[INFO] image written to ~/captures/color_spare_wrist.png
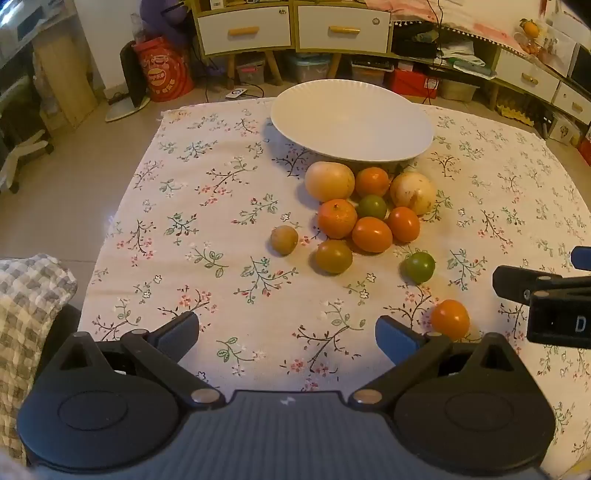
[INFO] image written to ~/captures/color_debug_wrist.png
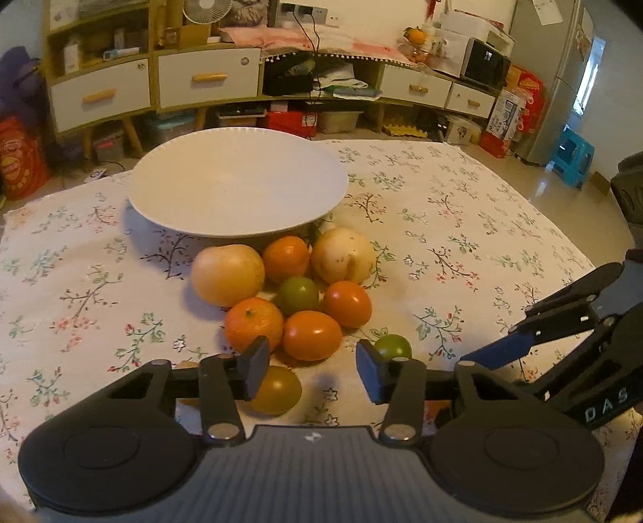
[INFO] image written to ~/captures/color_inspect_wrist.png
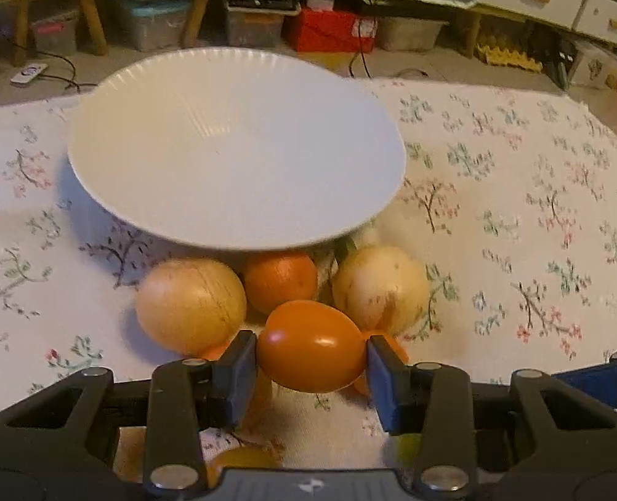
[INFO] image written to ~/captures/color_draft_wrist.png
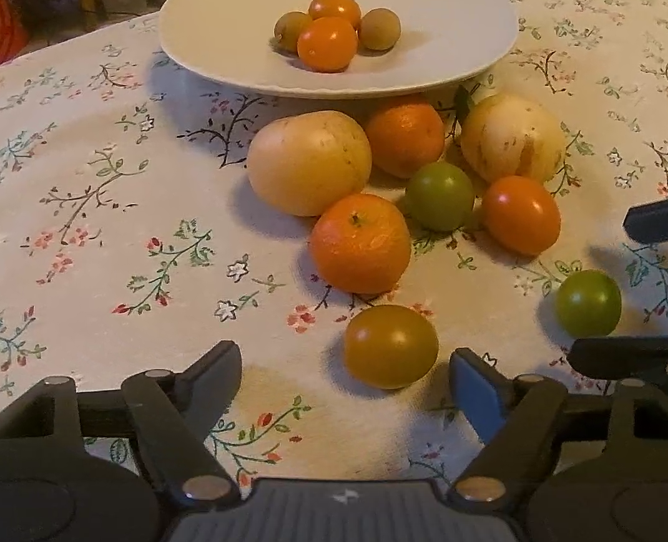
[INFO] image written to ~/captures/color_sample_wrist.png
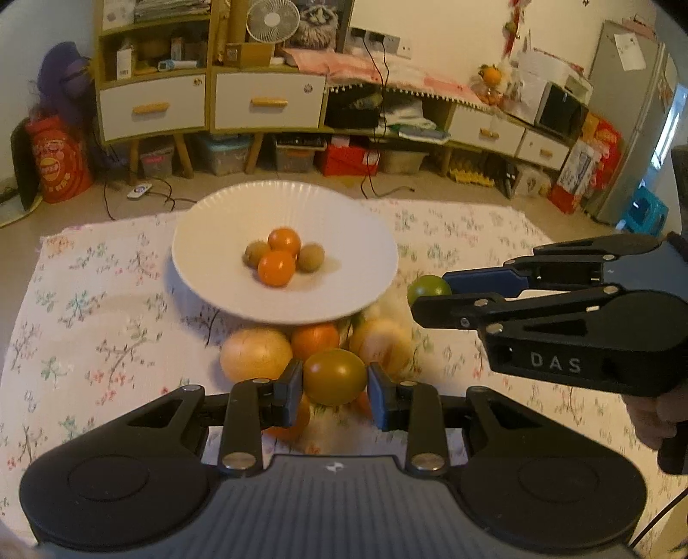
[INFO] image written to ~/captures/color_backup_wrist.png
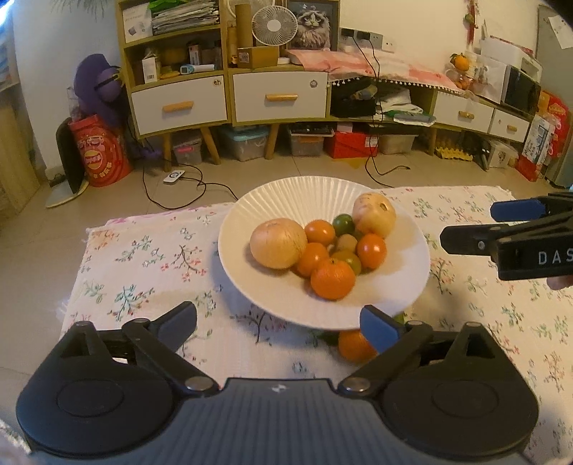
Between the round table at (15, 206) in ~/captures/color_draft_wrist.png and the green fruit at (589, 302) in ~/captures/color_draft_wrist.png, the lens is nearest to the green fruit.
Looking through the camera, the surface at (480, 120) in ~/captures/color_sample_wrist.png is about 113 cm away.
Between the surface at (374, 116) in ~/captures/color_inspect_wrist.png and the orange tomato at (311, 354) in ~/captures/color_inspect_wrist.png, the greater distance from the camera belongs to the surface at (374, 116) in ~/captures/color_inspect_wrist.png.
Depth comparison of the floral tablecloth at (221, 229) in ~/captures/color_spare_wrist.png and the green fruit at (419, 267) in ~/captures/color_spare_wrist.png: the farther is the floral tablecloth.
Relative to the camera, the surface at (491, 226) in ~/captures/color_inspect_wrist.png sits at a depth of 31 cm.
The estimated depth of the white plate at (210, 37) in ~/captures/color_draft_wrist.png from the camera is 24 cm.
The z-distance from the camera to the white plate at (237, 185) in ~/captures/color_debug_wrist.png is 30 cm.
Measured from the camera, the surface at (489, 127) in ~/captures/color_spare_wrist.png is 37 cm away.
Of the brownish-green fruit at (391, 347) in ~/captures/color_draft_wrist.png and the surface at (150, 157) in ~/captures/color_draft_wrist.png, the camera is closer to the brownish-green fruit at (391, 347) in ~/captures/color_draft_wrist.png.
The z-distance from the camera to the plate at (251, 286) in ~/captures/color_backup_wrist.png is 21 cm.
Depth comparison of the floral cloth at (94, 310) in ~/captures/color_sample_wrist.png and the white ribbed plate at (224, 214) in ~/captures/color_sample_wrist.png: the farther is the white ribbed plate.
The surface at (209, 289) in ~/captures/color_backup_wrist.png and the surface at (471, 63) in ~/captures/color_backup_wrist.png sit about 174 cm from each other.
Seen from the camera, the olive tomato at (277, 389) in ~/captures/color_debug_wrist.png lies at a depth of 15 cm.
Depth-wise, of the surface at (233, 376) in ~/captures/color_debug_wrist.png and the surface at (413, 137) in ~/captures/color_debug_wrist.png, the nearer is the surface at (233, 376) in ~/captures/color_debug_wrist.png.
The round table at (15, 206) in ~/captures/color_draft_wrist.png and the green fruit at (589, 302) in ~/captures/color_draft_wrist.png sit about 27 cm from each other.
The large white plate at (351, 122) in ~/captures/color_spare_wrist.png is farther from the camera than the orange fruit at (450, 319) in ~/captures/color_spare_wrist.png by 16 cm.
